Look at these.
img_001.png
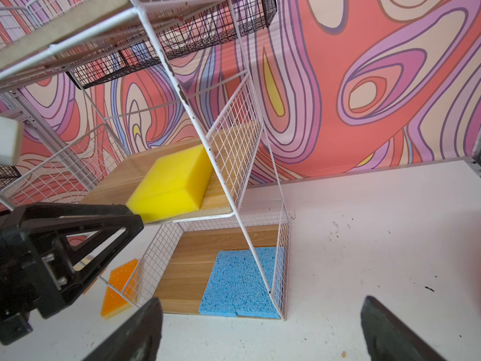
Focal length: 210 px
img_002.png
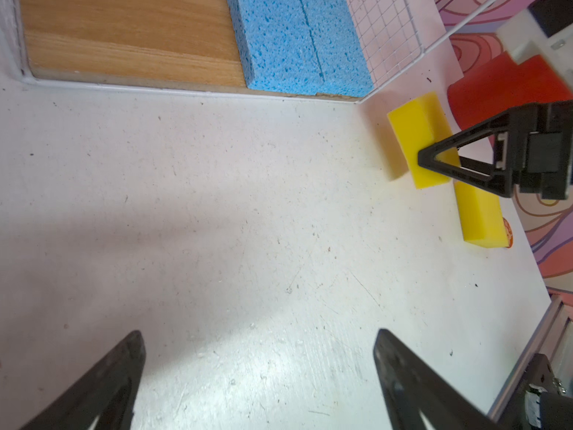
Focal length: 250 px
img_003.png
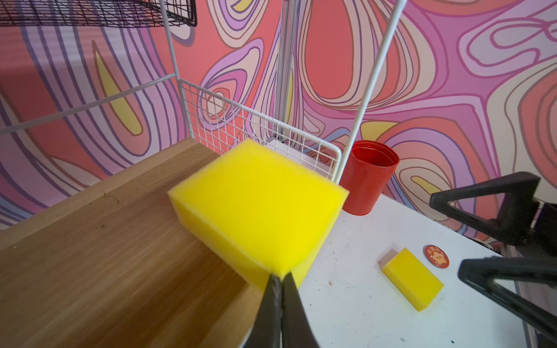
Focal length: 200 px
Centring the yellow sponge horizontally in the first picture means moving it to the right.
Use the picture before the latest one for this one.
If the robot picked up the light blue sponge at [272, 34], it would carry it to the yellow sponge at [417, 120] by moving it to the right in the frame.
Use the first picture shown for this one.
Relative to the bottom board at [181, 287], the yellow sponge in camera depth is closer.
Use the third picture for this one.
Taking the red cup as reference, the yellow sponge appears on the left side in the photo.
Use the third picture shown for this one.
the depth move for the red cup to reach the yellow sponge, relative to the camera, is closer
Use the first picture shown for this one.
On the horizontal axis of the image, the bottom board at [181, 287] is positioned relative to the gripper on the left.
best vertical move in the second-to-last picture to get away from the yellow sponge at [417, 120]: down
